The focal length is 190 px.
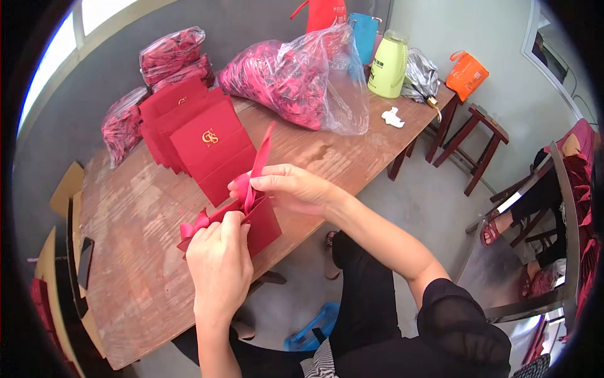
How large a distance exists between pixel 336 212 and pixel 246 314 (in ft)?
2.284

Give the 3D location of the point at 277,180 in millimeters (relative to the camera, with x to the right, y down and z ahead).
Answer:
(-40, -14, 233)

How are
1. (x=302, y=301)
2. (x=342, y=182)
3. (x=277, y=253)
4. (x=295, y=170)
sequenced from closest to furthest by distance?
(x=295, y=170), (x=277, y=253), (x=342, y=182), (x=302, y=301)

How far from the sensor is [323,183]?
9.81 inches

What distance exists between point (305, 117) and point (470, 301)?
50.9 cm

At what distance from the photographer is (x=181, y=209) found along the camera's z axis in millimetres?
369

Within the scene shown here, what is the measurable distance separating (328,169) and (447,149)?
109.6cm

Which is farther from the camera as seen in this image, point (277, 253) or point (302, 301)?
point (302, 301)

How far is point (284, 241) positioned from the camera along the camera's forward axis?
1.129 ft

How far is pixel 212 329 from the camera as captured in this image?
0.507 ft

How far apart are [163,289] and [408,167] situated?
128.9cm

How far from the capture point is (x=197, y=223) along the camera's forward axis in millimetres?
209

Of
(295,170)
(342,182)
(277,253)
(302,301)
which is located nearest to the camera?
(295,170)

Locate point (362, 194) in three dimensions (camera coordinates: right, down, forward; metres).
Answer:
(0.318, 0.017, 1.152)

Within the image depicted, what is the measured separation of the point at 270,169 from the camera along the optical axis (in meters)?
0.262

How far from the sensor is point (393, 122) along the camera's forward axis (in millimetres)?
530

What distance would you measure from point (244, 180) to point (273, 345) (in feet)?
2.571

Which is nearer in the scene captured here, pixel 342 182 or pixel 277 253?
pixel 277 253

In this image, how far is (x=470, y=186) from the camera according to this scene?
101.9 cm

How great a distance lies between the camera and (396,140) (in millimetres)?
504

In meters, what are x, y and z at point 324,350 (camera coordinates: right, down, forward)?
(0.028, 0.317, 0.291)

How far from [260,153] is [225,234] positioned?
0.118m
